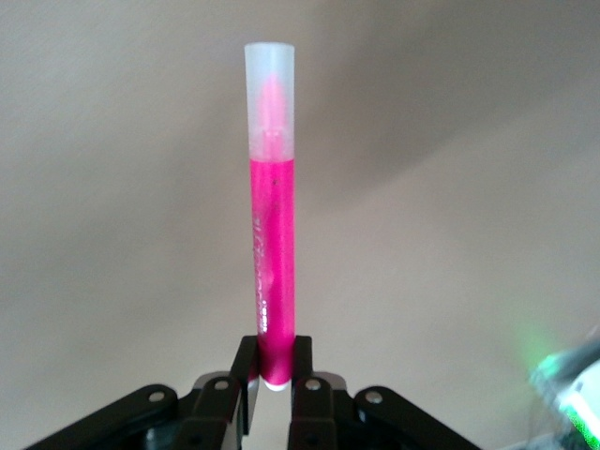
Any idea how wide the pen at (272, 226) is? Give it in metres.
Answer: Something like 0.015 m.
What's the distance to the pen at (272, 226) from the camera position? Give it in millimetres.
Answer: Depth: 124 mm.
